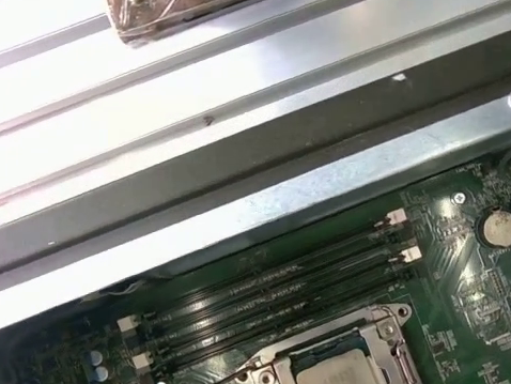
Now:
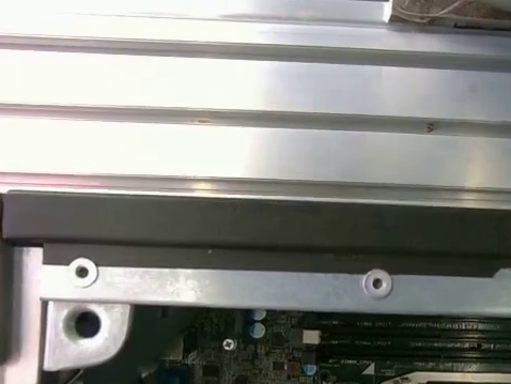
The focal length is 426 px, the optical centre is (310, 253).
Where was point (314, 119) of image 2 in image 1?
[95, 160]
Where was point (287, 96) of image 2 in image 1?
[61, 151]
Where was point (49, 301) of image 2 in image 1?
out of view
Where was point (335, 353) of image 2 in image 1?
[180, 364]
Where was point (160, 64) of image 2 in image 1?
out of view
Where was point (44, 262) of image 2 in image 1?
out of view
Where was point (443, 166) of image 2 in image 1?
hidden
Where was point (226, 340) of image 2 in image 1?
out of view
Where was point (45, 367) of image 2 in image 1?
out of view
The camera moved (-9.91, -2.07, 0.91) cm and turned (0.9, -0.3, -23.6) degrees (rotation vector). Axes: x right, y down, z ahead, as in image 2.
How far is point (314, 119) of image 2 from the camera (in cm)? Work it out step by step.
Match in image 1: (95, 160)
Lens distortion: small
Without the rotation = (95, 160) rotated by (-0.9, 0.3, 23.6) degrees = (152, 90)
Shift in x = 152 - 314 = -162 px
Pixels from centre = 152 - 310 = -158 px
Depth = (focal length * move right - pixels from centre * move ahead) / shift = (426 * (-9.91) - (-158) * 0.91) / (-162) = (-4221.66 - (-143.78)) / (-162) = -4077.88 / (-162) = 25.2 cm
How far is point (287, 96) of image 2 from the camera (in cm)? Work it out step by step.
Match in image 1: (61, 151)
Lens distortion: small
Without the rotation = (61, 151) rotated by (-0.9, 0.3, 23.6) degrees = (125, 68)
Shift in x = 125 - 287 = -162 px
Pixels from centre = 125 - 310 = -185 px
Depth = (focal length * move right - pixels from centre * move ahead) / shift = (426 * (-9.91) - (-185) * 0.91) / (-162) = (-4221.66 - (-168.35)) / (-162) = -4053.31 / (-162) = 25.0 cm
